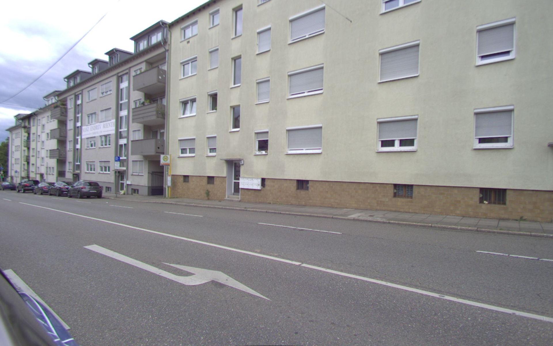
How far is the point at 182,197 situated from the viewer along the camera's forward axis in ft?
71.0

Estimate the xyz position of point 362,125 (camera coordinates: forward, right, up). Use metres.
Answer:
(12.79, 4.02, 2.01)

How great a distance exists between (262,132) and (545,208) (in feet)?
40.5

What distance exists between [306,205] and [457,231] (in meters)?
7.39

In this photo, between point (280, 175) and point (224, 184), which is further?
point (224, 184)

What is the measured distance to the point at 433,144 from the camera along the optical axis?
11016 mm

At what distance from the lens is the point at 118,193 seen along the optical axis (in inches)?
1152

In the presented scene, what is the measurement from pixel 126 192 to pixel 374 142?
2389cm

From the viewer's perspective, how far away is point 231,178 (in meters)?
18.6

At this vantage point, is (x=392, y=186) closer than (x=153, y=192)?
Yes

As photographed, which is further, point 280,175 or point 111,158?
point 111,158

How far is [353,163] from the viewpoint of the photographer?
13050 mm

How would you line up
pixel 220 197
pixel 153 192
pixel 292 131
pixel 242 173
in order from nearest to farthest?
pixel 292 131 < pixel 242 173 < pixel 220 197 < pixel 153 192

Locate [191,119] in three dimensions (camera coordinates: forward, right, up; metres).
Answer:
(20.98, -5.92, 3.71)

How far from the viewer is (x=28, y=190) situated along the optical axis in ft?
121

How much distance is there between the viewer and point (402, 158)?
11.7 m

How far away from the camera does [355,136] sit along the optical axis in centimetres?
1300

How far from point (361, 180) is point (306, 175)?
2.89 meters

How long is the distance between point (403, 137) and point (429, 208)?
2945mm

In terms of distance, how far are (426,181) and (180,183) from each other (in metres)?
16.8

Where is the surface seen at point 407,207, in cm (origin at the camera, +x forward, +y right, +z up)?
(1163, 546, -141)

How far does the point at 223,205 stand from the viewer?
16.8 m

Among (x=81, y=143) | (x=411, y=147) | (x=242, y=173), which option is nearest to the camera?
(x=411, y=147)
